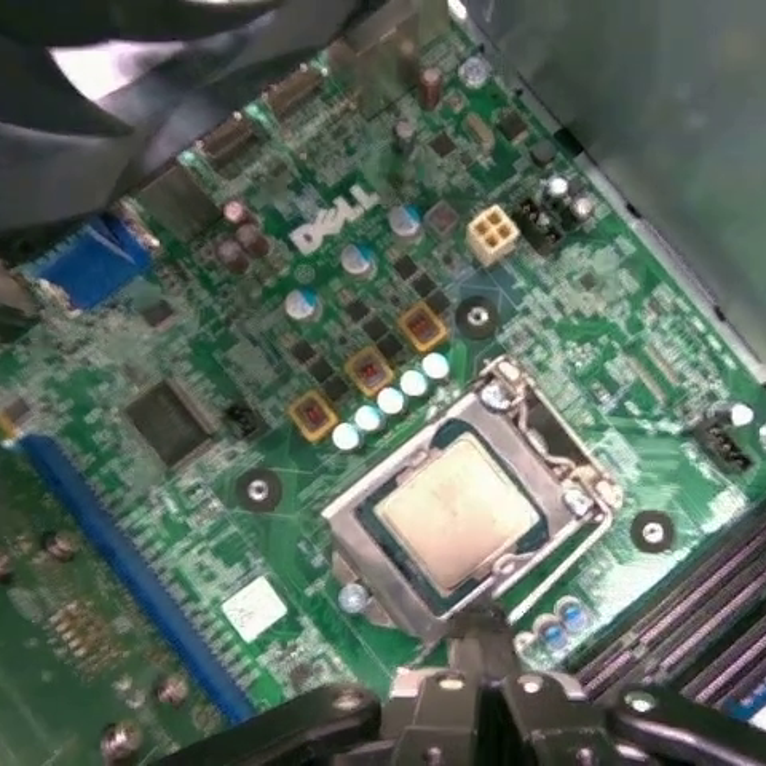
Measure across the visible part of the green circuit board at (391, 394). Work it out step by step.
Actual size ~ 15.9 cm
Endpoints: (166, 585), (611, 210)
Size in the image = sqrt((611 - 166)**2 + (585 - 210)**2) = 582 px
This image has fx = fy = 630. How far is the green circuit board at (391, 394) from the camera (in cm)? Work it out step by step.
Distance from the camera = focal length * actual size / size in the image = 630 * 15.9 / 582 = 17.2 cm
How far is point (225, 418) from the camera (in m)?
0.16
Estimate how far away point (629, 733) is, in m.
0.10
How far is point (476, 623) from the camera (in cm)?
14.7
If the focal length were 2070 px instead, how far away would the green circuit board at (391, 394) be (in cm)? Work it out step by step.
Distance from the camera = focal length * actual size / size in the image = 2070 * 15.9 / 582 = 56.6 cm
